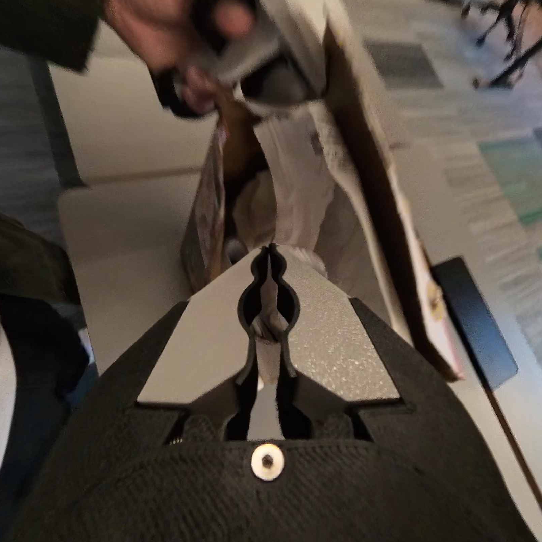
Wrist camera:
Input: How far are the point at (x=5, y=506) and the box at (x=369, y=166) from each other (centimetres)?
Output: The distance is about 36.8cm.
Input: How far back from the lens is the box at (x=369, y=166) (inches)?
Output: Looks like 4.9in.
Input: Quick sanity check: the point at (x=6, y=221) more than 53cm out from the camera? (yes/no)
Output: No.
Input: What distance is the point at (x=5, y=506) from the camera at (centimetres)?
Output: I'd estimate 22.2cm.
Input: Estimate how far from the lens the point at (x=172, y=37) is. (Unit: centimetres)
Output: It's 20.6cm away.
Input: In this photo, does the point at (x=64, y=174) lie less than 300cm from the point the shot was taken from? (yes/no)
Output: Yes.
